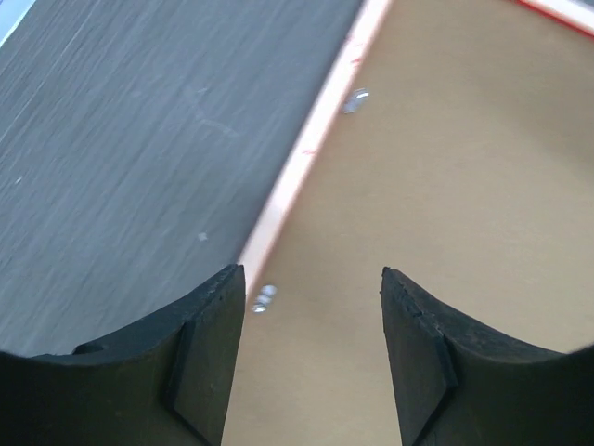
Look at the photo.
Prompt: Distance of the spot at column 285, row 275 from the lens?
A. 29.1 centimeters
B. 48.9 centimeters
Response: A. 29.1 centimeters

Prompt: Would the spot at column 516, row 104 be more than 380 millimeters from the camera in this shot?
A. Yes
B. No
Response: B. No

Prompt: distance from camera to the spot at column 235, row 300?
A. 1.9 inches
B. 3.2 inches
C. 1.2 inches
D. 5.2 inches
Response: D. 5.2 inches

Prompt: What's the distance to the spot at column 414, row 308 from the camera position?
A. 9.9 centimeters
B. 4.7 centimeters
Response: A. 9.9 centimeters

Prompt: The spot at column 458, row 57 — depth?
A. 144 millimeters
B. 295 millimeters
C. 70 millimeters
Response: B. 295 millimeters

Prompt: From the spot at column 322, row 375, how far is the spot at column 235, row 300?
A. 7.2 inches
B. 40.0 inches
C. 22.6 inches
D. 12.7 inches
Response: A. 7.2 inches

